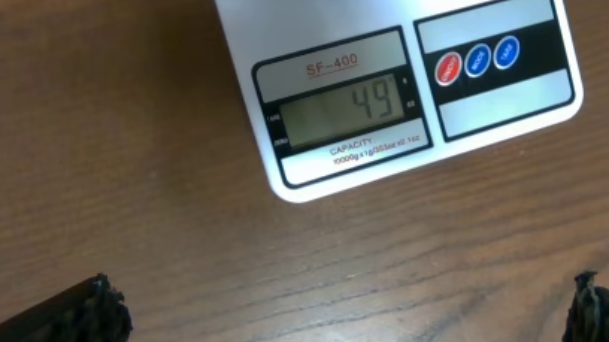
the display at (x=361, y=105) broader than 9.4 mm
Write 1 for yes and 0 for no.
Answer: 1
How long is the display at (x=361, y=105), measured along its longest visible side?
Answer: About 50 mm.
Estimate how far from the lens the scale at (x=400, y=38) is.
Answer: About 210 mm.
How far do you reckon the display at (x=361, y=105) is from the scale at (x=400, y=38)?
Answer: About 34 mm.
